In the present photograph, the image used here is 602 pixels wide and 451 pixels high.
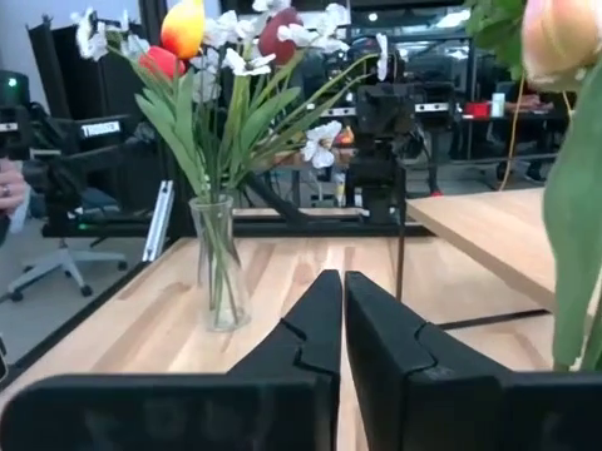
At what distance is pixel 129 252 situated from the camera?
68.6cm

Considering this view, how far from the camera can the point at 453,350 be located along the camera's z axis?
65 millimetres

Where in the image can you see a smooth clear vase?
(220, 278)

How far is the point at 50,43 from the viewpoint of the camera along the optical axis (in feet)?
10.401

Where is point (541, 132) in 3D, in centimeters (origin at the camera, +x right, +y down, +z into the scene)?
(246.0, -95.7, 408.5)

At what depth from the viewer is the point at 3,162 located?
0.630m

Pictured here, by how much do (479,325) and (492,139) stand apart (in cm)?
395.9

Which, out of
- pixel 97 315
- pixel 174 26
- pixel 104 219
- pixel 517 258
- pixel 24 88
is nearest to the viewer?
pixel 517 258

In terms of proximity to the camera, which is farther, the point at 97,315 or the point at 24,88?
the point at 24,88

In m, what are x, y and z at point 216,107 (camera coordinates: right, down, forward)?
(-0.079, -0.111, 0.385)

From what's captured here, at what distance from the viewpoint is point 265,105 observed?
1.215 ft

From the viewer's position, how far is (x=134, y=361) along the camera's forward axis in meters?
0.405

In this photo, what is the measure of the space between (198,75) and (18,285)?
105.22 inches

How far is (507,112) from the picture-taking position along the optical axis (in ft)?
11.952

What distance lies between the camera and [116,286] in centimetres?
56.8

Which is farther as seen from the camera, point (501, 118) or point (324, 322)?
point (501, 118)

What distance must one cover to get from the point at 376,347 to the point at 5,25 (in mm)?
4340

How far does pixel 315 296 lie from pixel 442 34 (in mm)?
4104
